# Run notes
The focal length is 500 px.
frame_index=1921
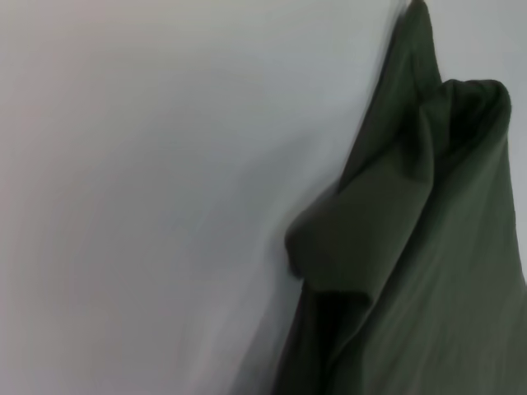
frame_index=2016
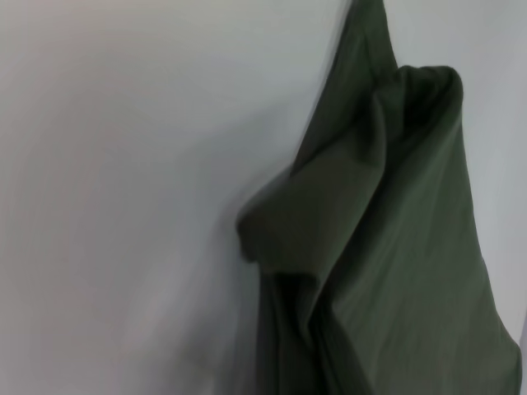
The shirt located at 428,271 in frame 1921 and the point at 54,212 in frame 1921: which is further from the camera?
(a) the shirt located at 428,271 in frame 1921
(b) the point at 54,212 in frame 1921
a
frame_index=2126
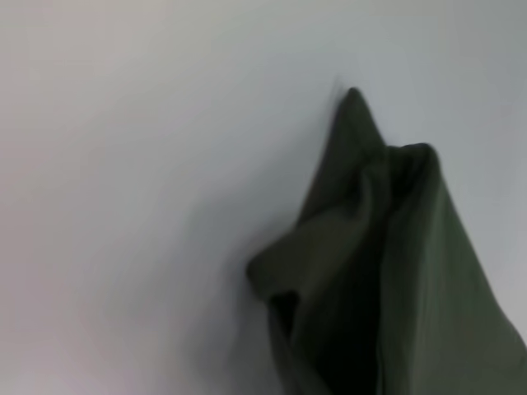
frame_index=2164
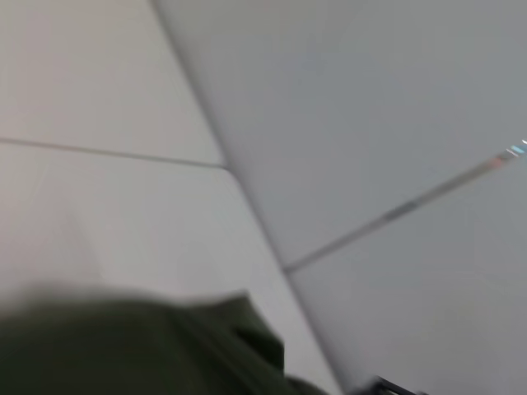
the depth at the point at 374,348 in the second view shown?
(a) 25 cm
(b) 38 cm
a
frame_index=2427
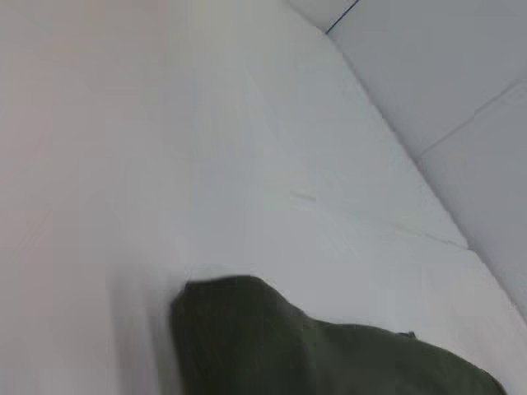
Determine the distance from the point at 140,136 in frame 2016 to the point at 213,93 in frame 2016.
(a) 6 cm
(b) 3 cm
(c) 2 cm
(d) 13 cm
b
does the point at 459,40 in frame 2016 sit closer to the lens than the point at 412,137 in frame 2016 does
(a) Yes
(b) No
b
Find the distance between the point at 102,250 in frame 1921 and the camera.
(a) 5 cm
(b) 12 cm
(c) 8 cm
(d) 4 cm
b
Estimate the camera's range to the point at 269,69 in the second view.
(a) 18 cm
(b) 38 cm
a
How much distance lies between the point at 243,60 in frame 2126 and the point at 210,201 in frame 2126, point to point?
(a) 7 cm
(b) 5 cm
a
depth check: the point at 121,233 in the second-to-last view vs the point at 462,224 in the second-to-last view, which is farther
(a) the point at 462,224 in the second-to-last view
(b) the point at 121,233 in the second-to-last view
a
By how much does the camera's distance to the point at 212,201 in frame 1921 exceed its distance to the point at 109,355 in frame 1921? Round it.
2 cm.
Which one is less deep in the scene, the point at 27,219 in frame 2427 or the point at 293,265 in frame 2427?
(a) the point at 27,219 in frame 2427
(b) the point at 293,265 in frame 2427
a
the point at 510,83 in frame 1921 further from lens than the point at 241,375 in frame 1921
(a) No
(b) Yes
b
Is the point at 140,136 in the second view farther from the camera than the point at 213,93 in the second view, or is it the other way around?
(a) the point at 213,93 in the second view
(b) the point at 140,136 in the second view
a
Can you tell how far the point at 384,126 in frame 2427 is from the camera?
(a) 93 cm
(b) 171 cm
a
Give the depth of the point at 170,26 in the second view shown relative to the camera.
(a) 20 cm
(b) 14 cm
b
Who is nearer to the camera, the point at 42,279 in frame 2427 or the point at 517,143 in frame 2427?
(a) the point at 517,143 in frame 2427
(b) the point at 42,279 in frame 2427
b
